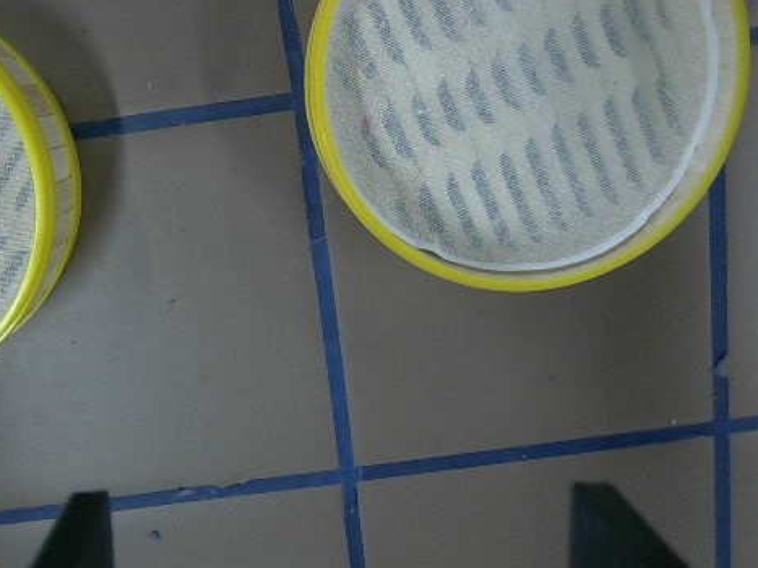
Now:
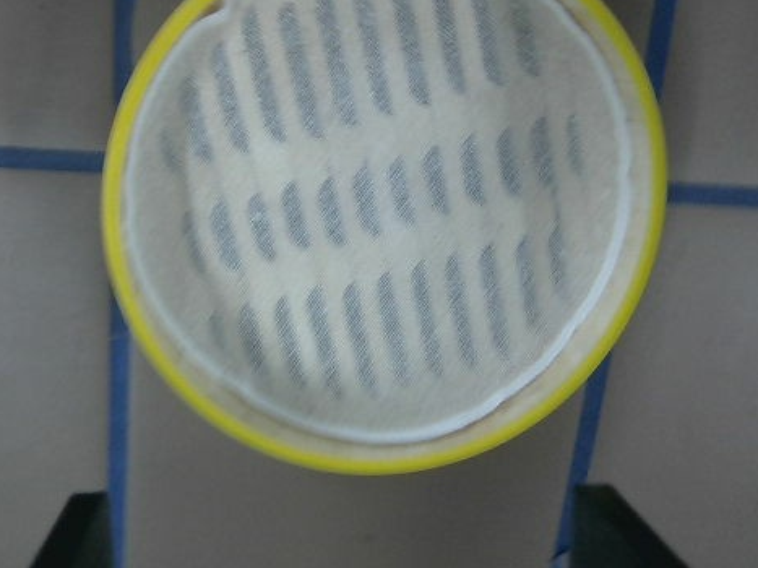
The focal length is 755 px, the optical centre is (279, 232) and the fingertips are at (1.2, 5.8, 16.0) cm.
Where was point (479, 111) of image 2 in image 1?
out of view
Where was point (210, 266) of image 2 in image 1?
[389, 159]
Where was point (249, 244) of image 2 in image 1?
[417, 136]
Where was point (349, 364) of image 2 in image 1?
[514, 217]
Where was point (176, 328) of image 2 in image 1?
[375, 211]
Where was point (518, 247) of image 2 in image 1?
[632, 97]
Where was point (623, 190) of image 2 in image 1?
[710, 31]
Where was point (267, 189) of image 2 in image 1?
[424, 88]
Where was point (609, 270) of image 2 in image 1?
[712, 96]
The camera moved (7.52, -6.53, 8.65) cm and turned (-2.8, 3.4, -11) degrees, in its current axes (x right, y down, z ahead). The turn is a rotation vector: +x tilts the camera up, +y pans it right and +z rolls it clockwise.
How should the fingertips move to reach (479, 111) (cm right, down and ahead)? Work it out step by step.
Same point in image 1: out of view, so can't triangulate
Estimated depth ≈ 32.0 cm
Right of the camera = (x − centre x) × depth ÷ focal length = (479 − 279) × 32.0 ÷ 755 = 8.5 cm
Down from the camera = (y − centre y) × depth ÷ focal length = (111 − 232) × 32.0 ÷ 755 = -5.1 cm
From the fingertips = (right, down, depth) − fingertips = (8.5, -5.1, 32.0) − (1.2, 5.8, 16.0) = (7.3, -10.9, 16.0) cm
Would the fingertips close on that exact spot? no
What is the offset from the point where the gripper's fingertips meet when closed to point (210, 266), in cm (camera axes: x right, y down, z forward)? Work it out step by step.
Same point in image 1: (389, 159)
Lens distortion: small
With the camera's turn undone = (389, 159) rotated by (2.8, -3.4, 11) degrees = (360, 141)
Parallax in x = 360 − 210 = 150 px
Pixels from centre = 360 − 279 = 81 px
Depth = (focal length × move right − pixels from centre × move ahead) ÷ parallax = (755 × 7.52 − 81 × 8.65) ÷ 150 = (5677.6 − 700.65) ÷ 150 = 4976.95 ÷ 150 = 33.2 cm
Right of the camera = (x − centre x) × depth ÷ focal length = (210 − 279) × 33.2 ÷ 755 = -3.0 cm
Down from the camera = (y − centre y) × depth ÷ focal length = (266 − 232) × 33.2 ÷ 755 = 1.5 cm
From the fingertips = (right, down, depth) − fingertips = (-3.0, 1.5, 33.2) − (1.2, 5.8, 16.0) = (-4.2, -4.3, 17.2) cm
Would the fingertips close on that exact spot? no
